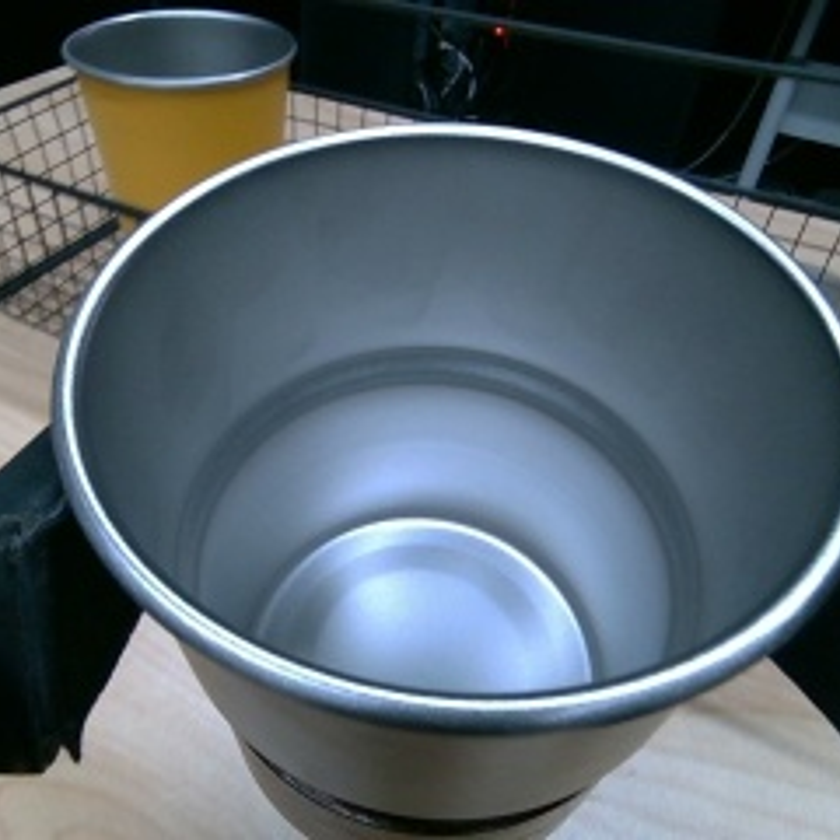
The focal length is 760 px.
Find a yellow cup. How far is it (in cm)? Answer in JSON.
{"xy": [183, 61], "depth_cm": 31.8}
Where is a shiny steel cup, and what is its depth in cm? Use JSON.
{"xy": [467, 439], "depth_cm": 12.1}
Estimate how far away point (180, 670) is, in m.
0.218
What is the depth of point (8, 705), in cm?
6.7
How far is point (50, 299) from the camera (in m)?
0.355
